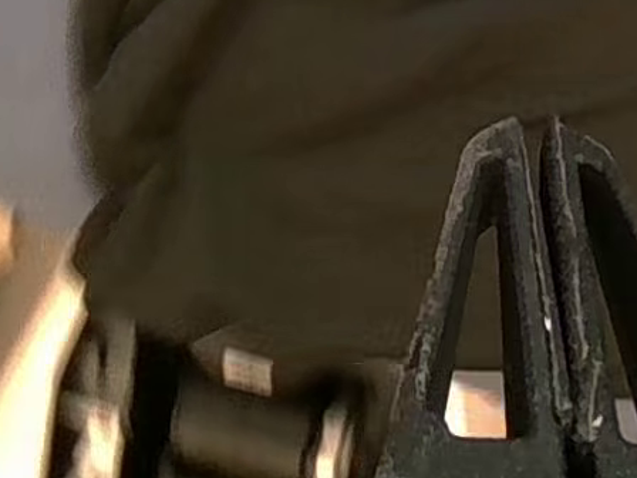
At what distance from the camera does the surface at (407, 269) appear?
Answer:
336 millimeters
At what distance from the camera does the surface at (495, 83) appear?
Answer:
306 millimeters
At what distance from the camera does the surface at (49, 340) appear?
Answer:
813 millimeters
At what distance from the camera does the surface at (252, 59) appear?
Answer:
335 millimeters
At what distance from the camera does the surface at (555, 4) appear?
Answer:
290 millimeters
